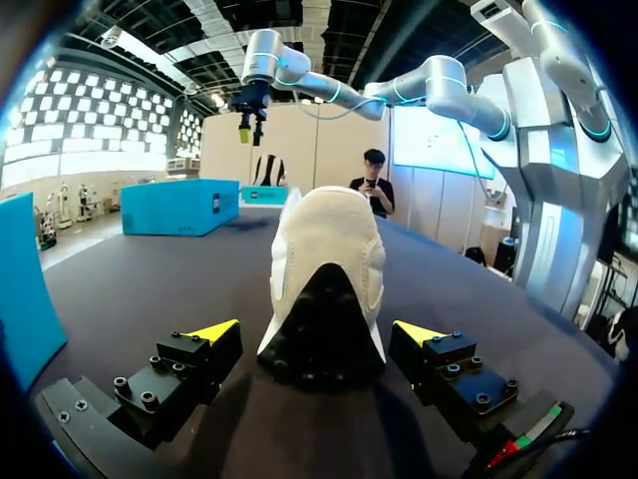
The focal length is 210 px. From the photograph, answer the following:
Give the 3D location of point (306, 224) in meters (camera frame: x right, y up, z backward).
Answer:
(-0.006, 0.010, -0.107)

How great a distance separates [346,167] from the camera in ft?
7.267

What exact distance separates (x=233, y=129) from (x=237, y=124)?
0.267 feet

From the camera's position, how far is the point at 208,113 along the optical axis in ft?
16.848

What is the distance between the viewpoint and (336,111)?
202.2 centimetres

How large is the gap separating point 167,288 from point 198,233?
27.8cm

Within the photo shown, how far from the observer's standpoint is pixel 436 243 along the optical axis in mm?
534

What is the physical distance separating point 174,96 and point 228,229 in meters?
7.287

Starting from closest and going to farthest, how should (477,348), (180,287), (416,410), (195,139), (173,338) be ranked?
(173,338) < (416,410) < (477,348) < (180,287) < (195,139)

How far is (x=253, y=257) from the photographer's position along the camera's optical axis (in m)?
0.355

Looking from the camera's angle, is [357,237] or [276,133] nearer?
[357,237]

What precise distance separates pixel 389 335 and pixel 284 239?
13.2cm

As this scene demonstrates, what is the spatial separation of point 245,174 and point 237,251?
2.302 meters

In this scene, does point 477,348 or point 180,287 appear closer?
point 477,348

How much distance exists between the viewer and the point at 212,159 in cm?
236.2

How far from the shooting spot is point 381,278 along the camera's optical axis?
4.77 inches

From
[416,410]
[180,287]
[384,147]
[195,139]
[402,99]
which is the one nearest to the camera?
[416,410]

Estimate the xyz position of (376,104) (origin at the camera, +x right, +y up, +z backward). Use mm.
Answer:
(232, 555, -683)

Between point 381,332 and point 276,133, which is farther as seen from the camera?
point 276,133

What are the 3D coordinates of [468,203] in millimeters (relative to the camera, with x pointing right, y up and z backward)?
(1971, 538, -2223)

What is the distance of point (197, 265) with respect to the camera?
0.296m

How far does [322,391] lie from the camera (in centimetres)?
11.4

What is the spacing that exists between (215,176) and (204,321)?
2.744m
